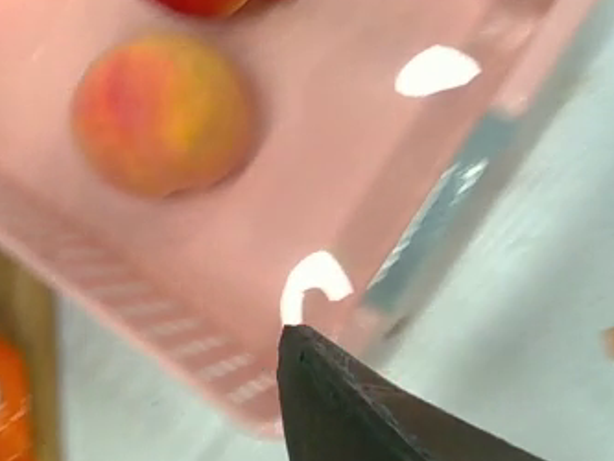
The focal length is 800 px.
If you stretched a string from point (x=94, y=216) straight to point (x=450, y=19), how long would it be, in centimeters?
Answer:
19.3
delta depth point (x=216, y=388) vs point (x=327, y=364), in centimeters?
Answer:
18.8
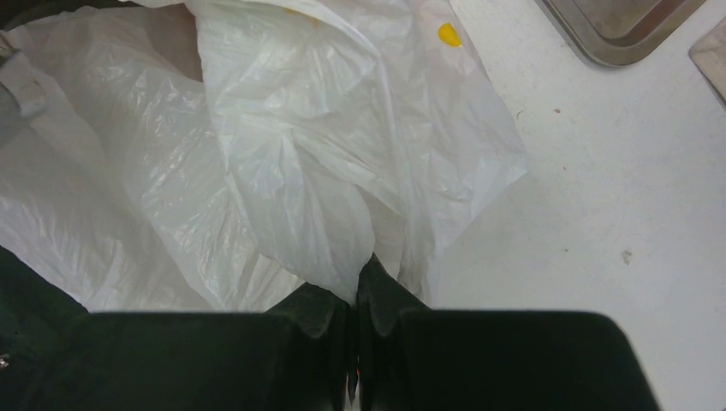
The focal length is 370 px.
If you stretched a string from point (x=556, y=68) straight to point (x=580, y=184), how long would it be, in centimeters?
Answer:
8.8
